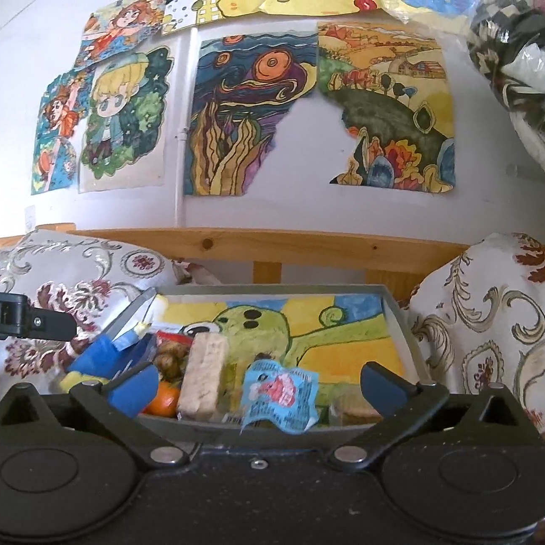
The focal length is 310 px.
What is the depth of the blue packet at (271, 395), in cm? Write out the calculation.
Physical size ~ 6.0 cm
Edges: (242, 392), (315, 400)
Size in pixels = sqrt((315 - 242)**2 + (400 - 392)**2) = 73 px
Depth = focal length * physical size / size in pixels = 310 * 6.0 / 73 = 25.5 cm
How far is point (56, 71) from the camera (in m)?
0.63
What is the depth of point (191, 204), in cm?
60.3
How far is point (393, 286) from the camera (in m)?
0.47
